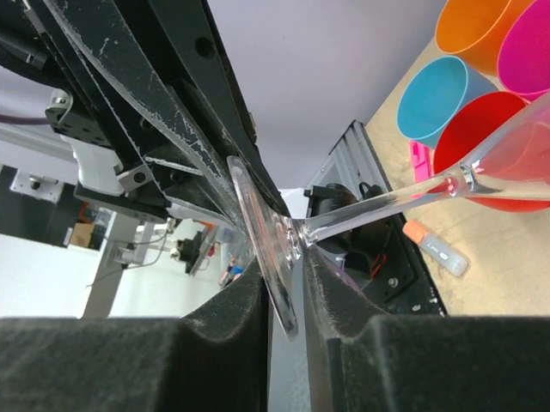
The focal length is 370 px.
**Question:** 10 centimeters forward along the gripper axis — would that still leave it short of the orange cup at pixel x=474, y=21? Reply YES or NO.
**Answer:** YES.

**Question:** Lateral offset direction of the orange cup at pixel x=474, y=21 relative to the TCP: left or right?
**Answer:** I'd say right.

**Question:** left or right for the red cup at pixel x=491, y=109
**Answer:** My answer: right.

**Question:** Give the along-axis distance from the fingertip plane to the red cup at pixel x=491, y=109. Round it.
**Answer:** Still 16 centimeters.

